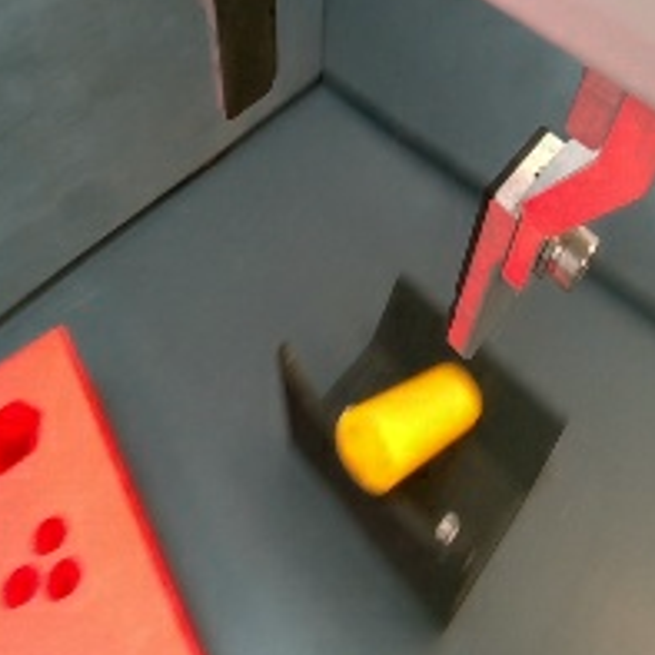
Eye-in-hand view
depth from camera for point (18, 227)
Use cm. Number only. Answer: 38.3
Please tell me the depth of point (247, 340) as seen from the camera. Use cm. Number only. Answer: 37.0
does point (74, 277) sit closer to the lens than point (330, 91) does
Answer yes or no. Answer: yes
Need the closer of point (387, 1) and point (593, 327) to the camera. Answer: point (593, 327)
